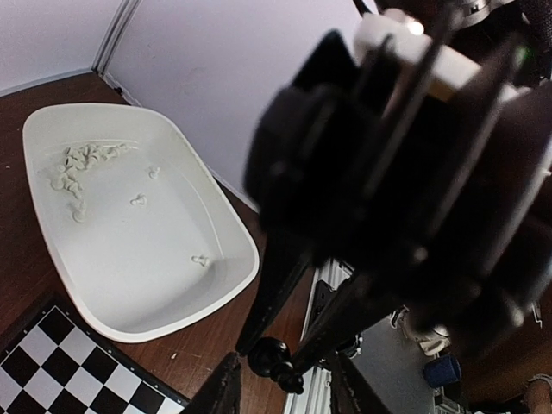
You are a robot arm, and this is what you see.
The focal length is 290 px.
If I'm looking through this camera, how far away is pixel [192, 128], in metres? Roughly 0.624m.
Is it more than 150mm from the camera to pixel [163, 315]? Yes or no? Yes
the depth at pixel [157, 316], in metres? Depth: 0.330m.
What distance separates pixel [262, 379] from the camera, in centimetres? I'd say 37.9cm.
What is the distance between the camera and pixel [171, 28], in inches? Somewhere near 20.2in.
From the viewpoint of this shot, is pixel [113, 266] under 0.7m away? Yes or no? Yes
